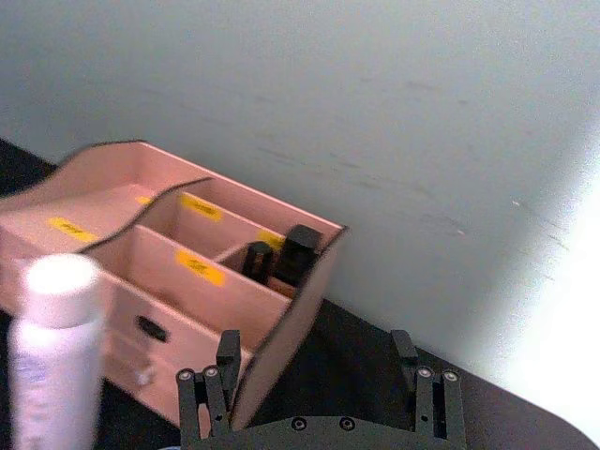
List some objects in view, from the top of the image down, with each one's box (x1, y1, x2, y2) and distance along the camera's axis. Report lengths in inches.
- pink desk organizer: [0, 142, 346, 428]; 15.3 in
- white bottle: [8, 254, 104, 450]; 7.5 in

